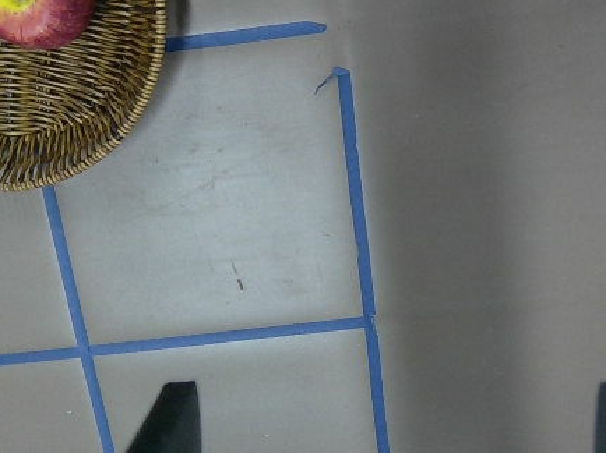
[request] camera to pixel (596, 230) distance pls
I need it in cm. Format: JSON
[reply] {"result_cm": 49.2}
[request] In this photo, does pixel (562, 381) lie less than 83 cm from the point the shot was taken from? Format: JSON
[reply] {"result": true}
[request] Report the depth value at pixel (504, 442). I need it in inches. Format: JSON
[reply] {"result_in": 21.8}
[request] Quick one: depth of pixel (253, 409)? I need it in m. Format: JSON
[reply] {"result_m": 0.554}
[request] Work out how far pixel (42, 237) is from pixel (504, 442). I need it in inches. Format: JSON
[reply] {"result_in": 16.3}
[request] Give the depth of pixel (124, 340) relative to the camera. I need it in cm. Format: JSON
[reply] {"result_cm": 54.1}
